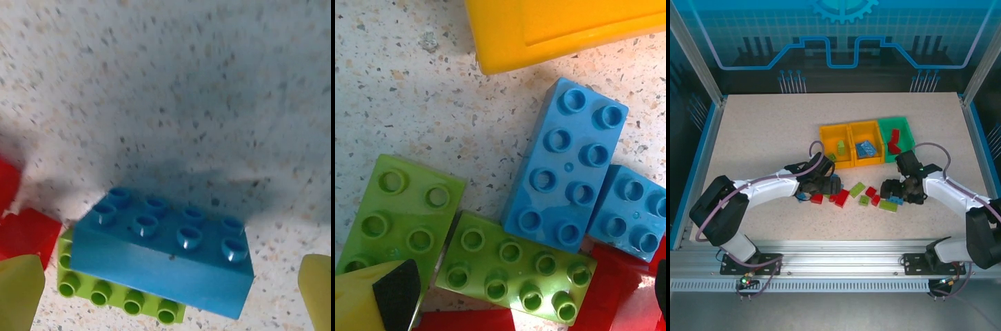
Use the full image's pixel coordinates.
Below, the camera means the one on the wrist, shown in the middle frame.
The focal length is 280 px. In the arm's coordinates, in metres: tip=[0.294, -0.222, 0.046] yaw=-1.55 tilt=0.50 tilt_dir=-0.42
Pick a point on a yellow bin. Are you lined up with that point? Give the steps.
Yellow bin: pixel (592, 29)
Where the gripper would land: (525, 255)
Offset right in the picture ≈ 0.020 m
Offset up in the picture ≈ 0.084 m
Picture right, in the arm's axes = (cos(yaw), sin(yaw)) = (cos(-1.55), sin(-1.55)) = (0.021, -1.000)
Picture up, in the arm's axes = (-sin(yaw), cos(yaw)) = (1.000, 0.021)
Move = offset right × picture right + offset up × picture up = 0.020 × (0.021, -1.000) + 0.084 × (1.000, 0.021) = (0.084, -0.018) m
Goal = tip + move = (0.294, -0.222) + (0.084, -0.018) = (0.378, -0.240) m
Length of the move = √(0.084² + (-0.018)²) = 0.086 m
Lined up (within 0.02 m)? 0.086 ≥ 0.02, so no
